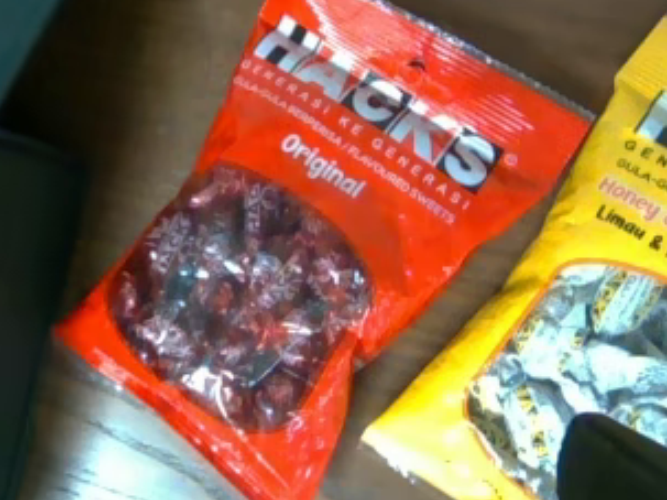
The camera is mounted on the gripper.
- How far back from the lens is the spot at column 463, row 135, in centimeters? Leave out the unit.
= 24.5
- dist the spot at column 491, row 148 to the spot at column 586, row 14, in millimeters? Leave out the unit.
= 61
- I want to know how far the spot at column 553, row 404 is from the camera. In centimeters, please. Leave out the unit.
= 23.7
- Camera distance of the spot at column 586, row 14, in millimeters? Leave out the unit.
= 260
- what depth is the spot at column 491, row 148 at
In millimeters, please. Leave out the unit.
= 246
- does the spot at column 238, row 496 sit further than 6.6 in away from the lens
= Yes.
